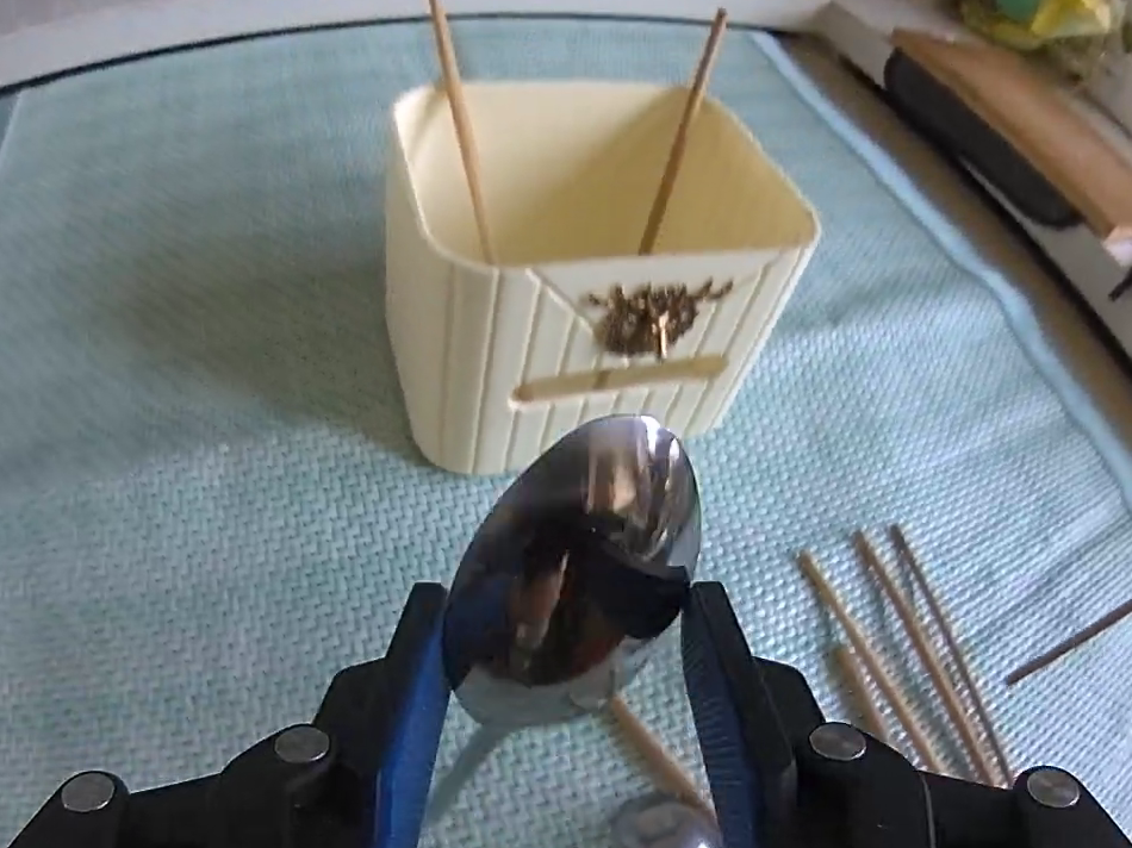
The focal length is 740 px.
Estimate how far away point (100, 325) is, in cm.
34.7
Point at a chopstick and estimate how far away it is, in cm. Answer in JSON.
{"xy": [453, 86], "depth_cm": 30.3}
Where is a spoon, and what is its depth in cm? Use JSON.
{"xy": [579, 565], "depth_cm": 11.2}
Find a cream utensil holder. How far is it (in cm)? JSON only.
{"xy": [546, 340], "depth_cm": 26.8}
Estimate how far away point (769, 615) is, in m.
0.312
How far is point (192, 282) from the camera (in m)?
0.377
